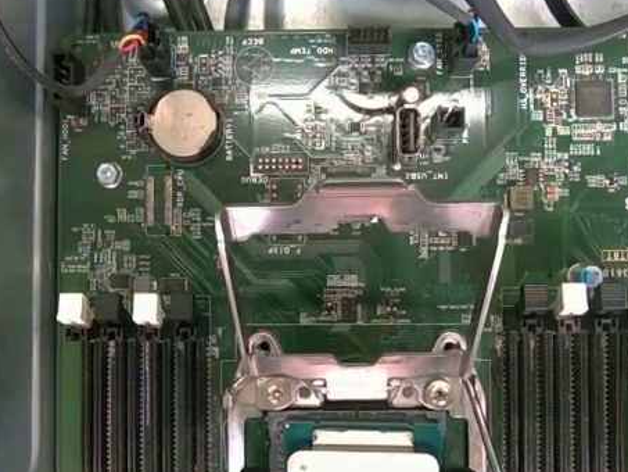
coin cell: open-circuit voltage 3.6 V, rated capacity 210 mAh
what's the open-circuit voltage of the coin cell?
3.6 V

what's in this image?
A green computer motherboard seen from above, with a raised metal CPU socket frame, a processor at the bottom, memory slots on both sides and a coin cell battery at the upper left.

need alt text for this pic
Green motherboard with an open metal CPU socket frame between two banks of memory slots.

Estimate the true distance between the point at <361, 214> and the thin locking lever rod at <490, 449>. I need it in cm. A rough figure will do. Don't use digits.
Eight centimetres.

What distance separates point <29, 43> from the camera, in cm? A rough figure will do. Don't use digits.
Sixteen centimetres.

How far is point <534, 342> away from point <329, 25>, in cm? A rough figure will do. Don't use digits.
Twelve centimetres.

